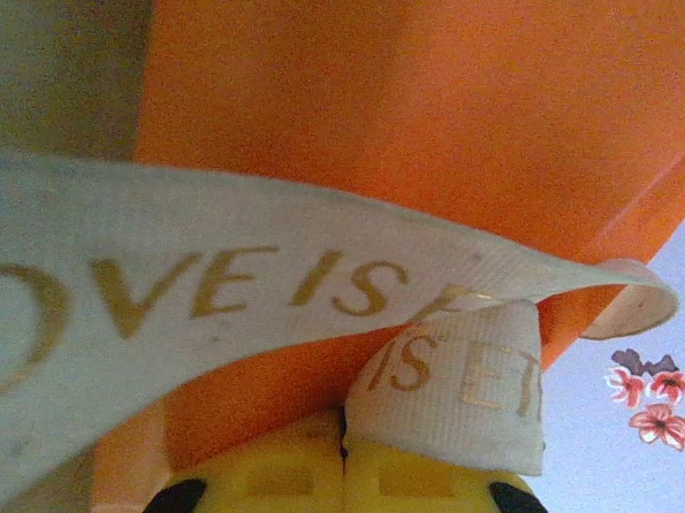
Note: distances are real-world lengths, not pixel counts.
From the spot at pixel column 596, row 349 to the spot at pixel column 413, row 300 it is 622 millimeters.
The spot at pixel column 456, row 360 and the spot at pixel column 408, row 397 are 10 millimeters apart.
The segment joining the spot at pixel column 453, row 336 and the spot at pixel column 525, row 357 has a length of 15 millimeters.
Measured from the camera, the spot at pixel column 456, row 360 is 75 millimeters away.
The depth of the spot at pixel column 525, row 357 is 80 millimeters.
